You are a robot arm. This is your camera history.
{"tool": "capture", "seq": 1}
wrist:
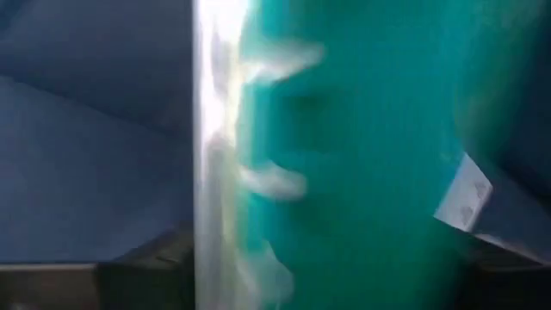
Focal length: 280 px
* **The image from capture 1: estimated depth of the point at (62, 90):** 16.3cm.
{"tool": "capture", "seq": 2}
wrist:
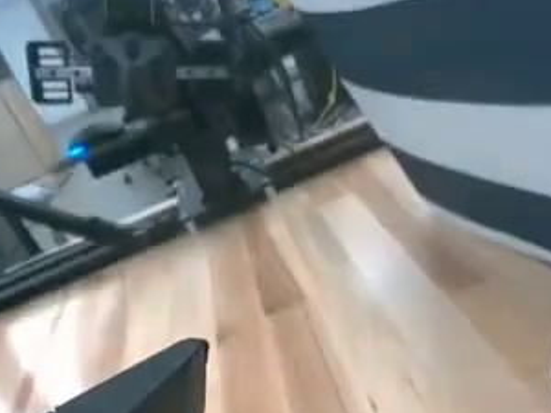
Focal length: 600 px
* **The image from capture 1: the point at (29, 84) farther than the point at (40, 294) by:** 11.5cm.
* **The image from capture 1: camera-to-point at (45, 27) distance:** 14.7cm.
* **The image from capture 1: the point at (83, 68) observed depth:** 16.4cm.
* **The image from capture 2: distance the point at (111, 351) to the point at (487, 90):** 40.9cm.
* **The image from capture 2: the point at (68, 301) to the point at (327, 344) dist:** 40.0cm.
